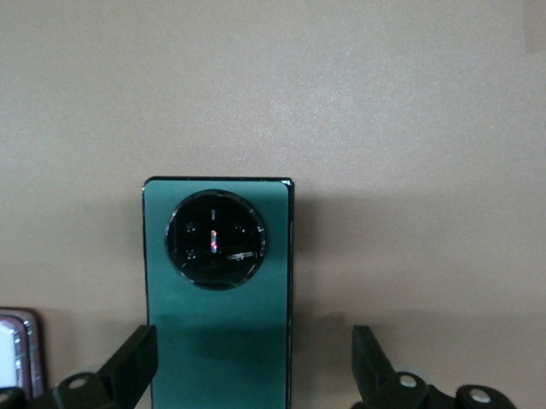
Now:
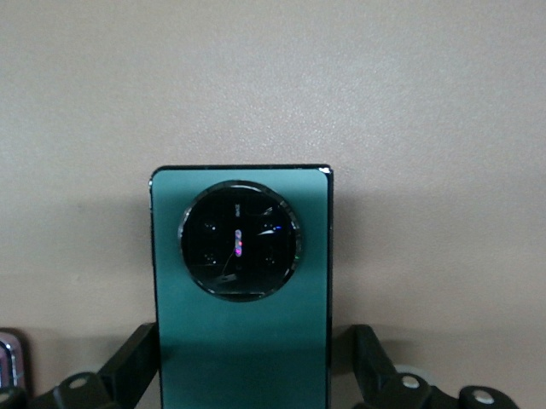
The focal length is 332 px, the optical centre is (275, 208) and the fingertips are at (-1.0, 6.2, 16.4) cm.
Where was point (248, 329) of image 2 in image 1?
[222, 312]
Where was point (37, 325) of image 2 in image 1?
[49, 306]
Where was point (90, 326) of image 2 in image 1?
[93, 308]
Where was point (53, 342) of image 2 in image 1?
[63, 321]
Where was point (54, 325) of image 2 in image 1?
[63, 306]
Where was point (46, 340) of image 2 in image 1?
[57, 319]
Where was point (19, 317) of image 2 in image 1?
[34, 299]
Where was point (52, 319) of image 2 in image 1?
[62, 301]
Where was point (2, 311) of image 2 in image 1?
[21, 294]
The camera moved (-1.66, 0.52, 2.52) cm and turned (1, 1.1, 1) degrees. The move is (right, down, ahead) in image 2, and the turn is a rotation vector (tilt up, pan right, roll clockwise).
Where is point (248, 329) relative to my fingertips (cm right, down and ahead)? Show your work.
Match in image 1: (222, 312)
Lens distortion: small
With the camera's turn undone = (222, 312) rotated by (-1, -1.1, -1) degrees = (217, 320)
Shift in x = 217 - 248 = -31 px
Pixels from centre = 217 - 275 = -58 px
Depth = (focal length × move right - pixels from centre × move ahead) / shift = (332 × (-1.66) - (-58) × 2.52) / (-31) = (-551.12 - (-146.16)) / (-31) = -404.96 / (-31) = 13.1 cm
Right of the camera = (x - centre x) × depth / focal length = (248 - 275) × 13.1 / 332 = -1.1 cm
Down from the camera = (y - centre y) × depth / focal length = (329 - 208) × 13.1 / 332 = 4.8 cm
Offset = (right, down, depth) - fingertips = (-1.1, 4.8, 13.1) - (-1.0, 6.2, 16.4) = (-0.1, -1.4, -3.3) cm
Between the fingers? maybe
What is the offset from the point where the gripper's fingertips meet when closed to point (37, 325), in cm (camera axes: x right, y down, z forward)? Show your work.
Match in image 1: (49, 306)
Lens distortion: small
With the camera's turn undone = (49, 306) rotated by (-1, -1.1, -1) degrees = (40, 318)
Shift in y = 318 - 325 = -7 px, too small to triangulate
Depth by eye ≈ 14.5 cm
Right of the camera ≈ -10.6 cm
Down from the camera ≈ 5.2 cm
Offset = (right, down, depth) - fingertips = (-10.6, 5.2, 14.5) - (-1.0, 6.2, 16.4) = (-9.6, -1.0, -1.9) cm
Between the fingers? no
